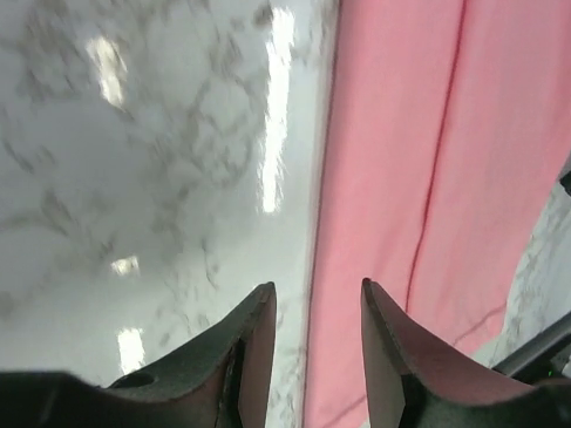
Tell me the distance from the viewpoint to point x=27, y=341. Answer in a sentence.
Point x=27, y=341 appears at a camera distance of 0.137 m.
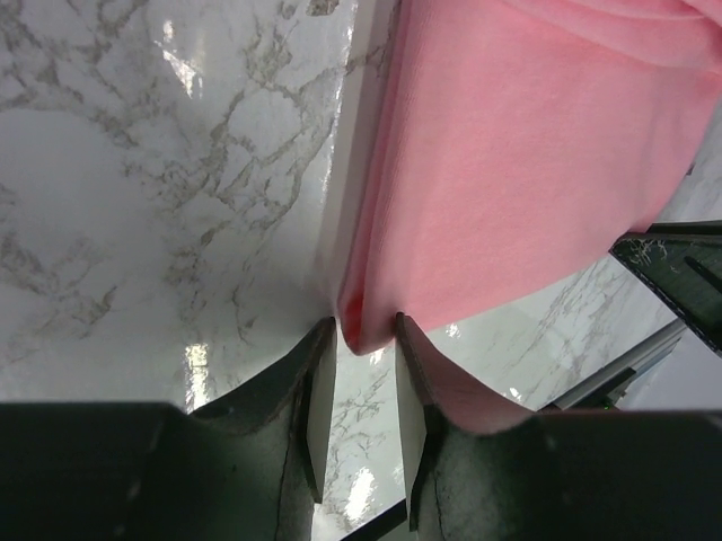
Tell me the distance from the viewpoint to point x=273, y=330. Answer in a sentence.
Point x=273, y=330 appears at a camera distance of 0.137 m.
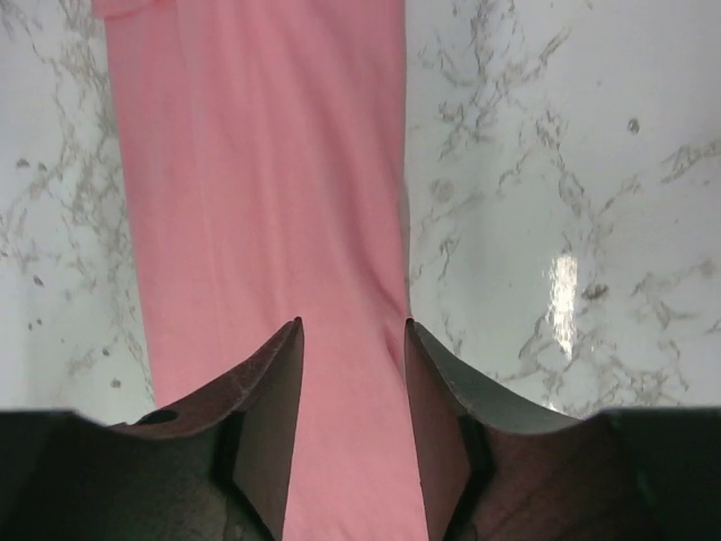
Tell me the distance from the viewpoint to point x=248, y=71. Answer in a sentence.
Point x=248, y=71 appears at a camera distance of 0.269 m.
